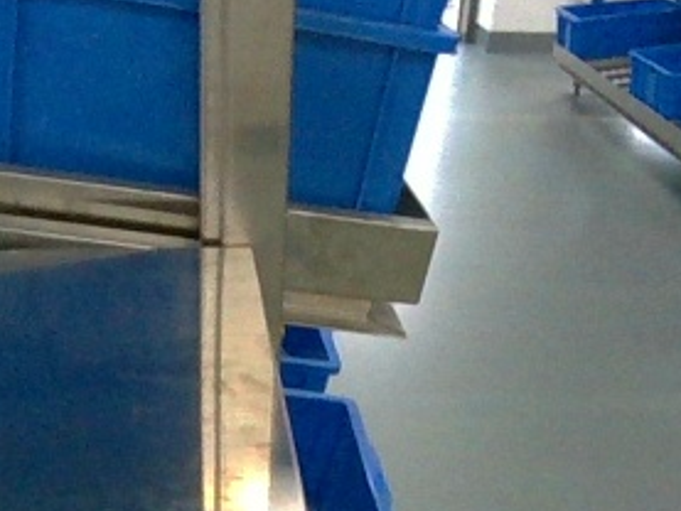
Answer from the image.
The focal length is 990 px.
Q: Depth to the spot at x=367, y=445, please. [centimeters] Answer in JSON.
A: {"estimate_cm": 126.0}
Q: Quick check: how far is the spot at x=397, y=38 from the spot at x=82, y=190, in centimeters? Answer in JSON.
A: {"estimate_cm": 26.8}
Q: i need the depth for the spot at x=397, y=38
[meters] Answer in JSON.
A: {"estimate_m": 0.796}
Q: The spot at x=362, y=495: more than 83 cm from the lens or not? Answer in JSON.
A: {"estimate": true}
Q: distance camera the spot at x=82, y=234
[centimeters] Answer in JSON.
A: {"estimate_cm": 75.1}
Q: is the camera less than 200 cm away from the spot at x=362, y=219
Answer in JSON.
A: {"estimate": true}
